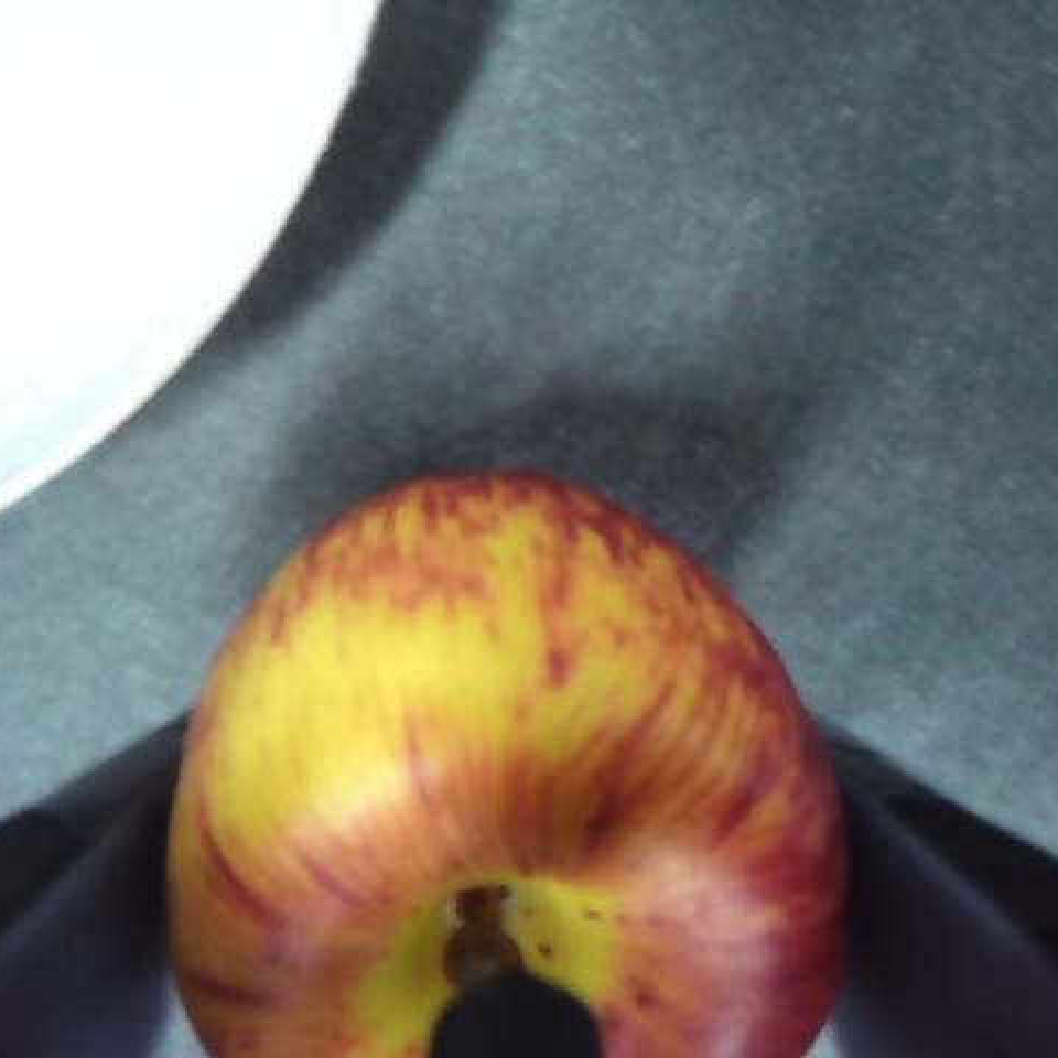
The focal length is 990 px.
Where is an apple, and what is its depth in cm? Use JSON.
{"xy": [494, 737], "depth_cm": 8.0}
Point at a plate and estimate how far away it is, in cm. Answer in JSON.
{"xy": [34, 188], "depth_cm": 12.6}
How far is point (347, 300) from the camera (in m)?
0.134
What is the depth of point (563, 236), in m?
0.131
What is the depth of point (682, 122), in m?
0.127
